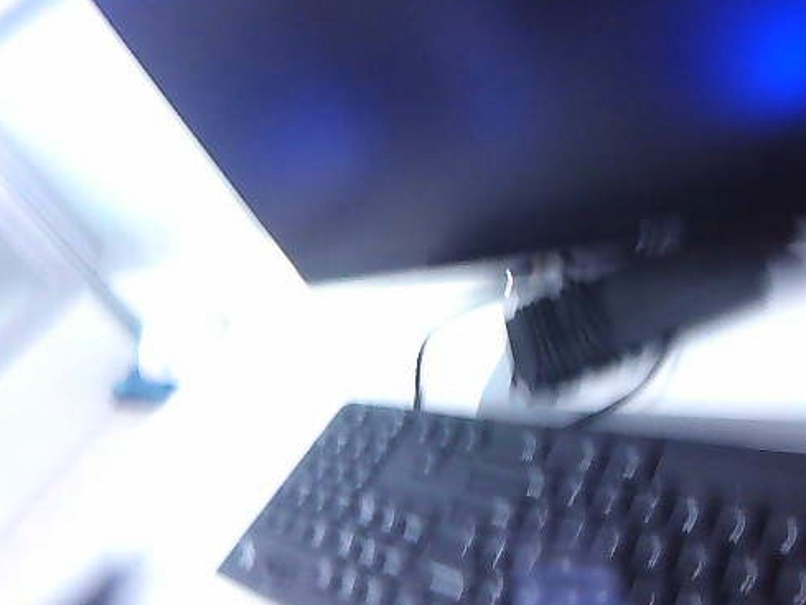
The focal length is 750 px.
<question>What forward advance puts the fingertips level with the keyboard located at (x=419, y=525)? Use centimeters. Number only.</question>
<answer>19.1</answer>
